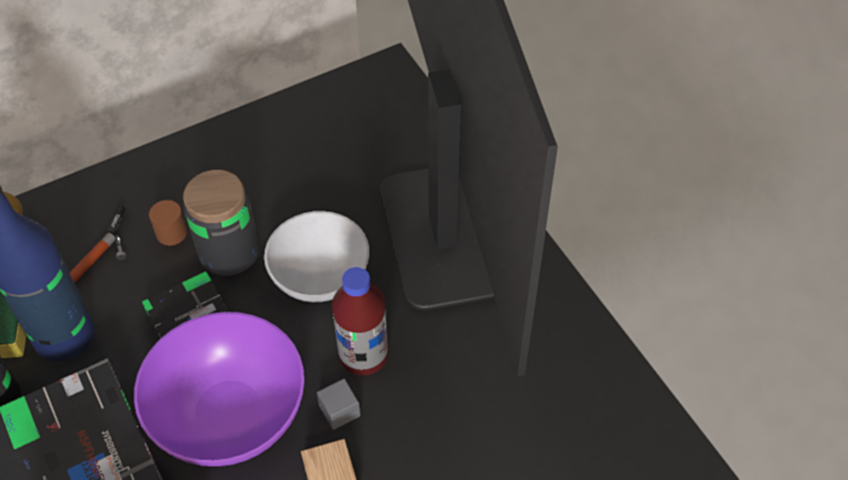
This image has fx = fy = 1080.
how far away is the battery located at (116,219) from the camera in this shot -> 4.7 ft
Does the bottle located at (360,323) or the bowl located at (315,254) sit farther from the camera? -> the bowl
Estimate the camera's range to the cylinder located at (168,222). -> 4.6 ft
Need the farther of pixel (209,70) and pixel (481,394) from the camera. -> pixel (209,70)
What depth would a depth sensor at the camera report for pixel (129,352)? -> 4.4 ft
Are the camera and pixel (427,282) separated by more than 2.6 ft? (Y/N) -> Y
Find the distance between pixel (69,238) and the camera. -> 4.7 ft
